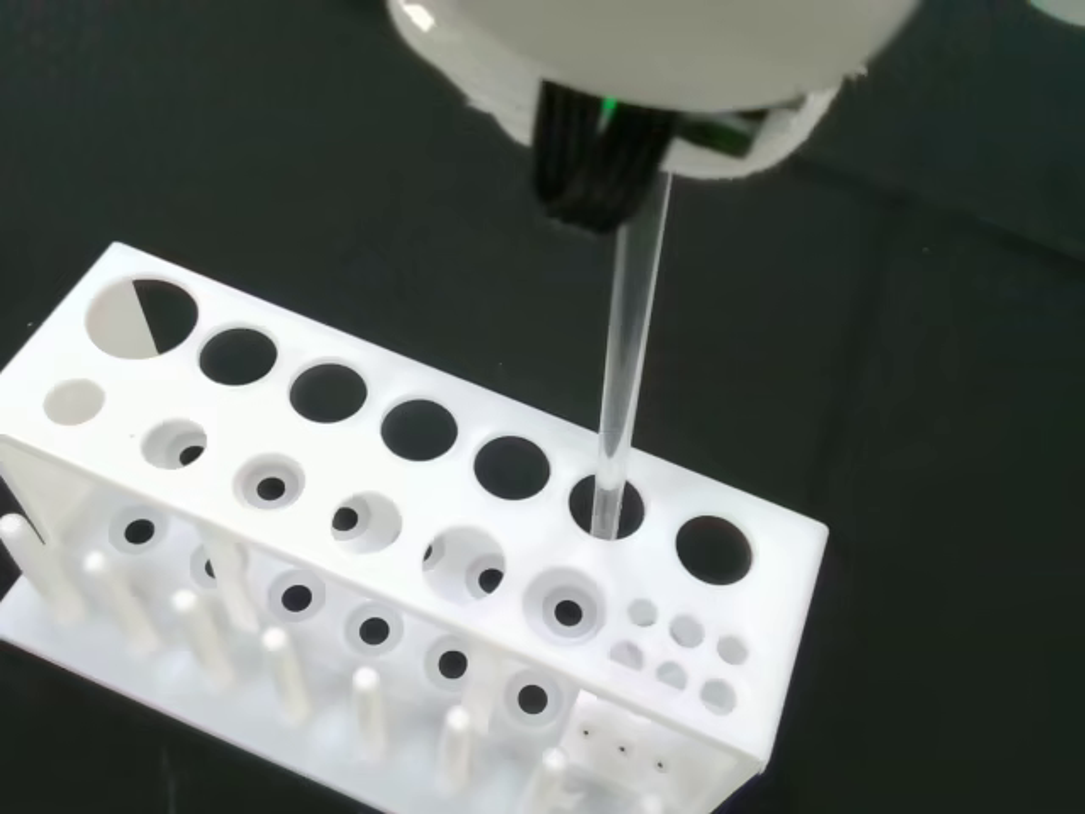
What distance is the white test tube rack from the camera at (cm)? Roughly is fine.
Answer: 27 cm
